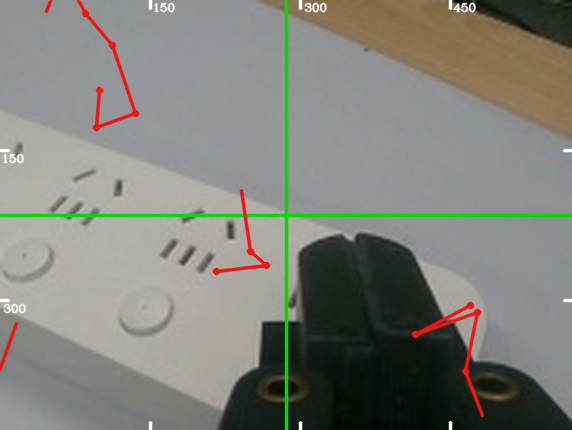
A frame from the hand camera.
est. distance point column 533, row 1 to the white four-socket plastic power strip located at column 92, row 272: 163 centimeters
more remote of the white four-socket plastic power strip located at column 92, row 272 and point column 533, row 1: Point column 533, row 1
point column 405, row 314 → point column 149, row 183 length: 13 centimeters
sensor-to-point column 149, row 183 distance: 20 centimeters
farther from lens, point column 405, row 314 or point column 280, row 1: Point column 280, row 1
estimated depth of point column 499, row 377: 7 centimeters
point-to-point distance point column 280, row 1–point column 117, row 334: 26 centimeters
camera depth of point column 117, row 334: 16 centimeters
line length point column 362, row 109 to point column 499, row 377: 21 centimeters
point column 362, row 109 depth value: 27 centimeters
